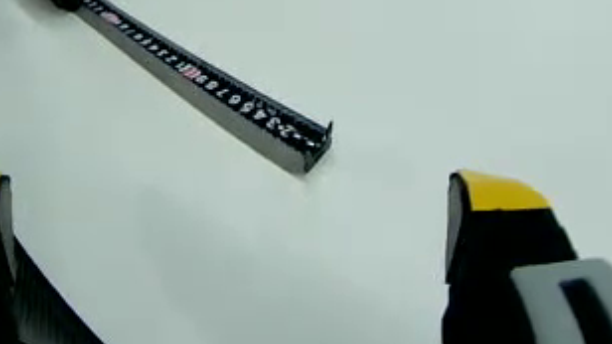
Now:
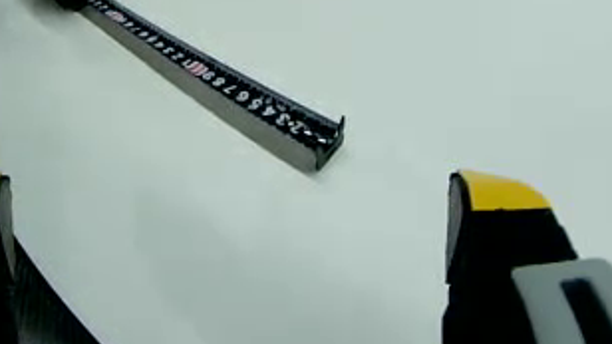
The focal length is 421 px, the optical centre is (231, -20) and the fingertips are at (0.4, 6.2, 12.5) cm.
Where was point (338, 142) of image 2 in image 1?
[326, 145]
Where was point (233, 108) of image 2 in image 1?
[225, 111]
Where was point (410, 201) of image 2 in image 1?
[400, 205]
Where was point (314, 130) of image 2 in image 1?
[304, 134]
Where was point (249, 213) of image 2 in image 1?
[242, 215]
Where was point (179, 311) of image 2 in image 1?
[176, 306]
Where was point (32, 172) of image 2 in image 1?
[30, 170]
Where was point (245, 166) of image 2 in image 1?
[236, 168]
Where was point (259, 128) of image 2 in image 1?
[250, 131]
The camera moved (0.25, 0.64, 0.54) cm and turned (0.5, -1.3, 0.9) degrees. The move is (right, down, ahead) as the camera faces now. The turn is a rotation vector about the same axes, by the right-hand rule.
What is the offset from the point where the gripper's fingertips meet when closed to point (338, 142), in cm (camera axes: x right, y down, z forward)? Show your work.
Same point in image 1: (326, 145)
Lens distortion: too large to triangulate
Depth ≈ 20.7 cm
Right of the camera ≈ 5.7 cm
Down from the camera ≈ 8.6 cm
Offset = (right, down, depth) − fingertips = (5.7, 8.6, 20.7) − (0.4, 6.2, 12.5) = (5.3, 2.4, 8.2) cm
Between the fingers? no
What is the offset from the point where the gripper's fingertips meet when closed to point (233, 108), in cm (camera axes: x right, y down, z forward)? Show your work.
Same point in image 1: (225, 111)
Lens distortion: small
Corrected for the turn = (225, 111) rotated by (-0.5, 1.3, -0.9) degrees = (237, 115)
Shift in y = 115 − 108 = 7 px, too small to triangulate
Depth ≈ 23.4 cm
Right of the camera ≈ 0.1 cm
Down from the camera ≈ 7.4 cm
Offset = (right, down, depth) − fingertips = (0.1, 7.4, 23.4) − (0.4, 6.2, 12.5) = (-0.3, 1.2, 10.9) cm
Between the fingers? no
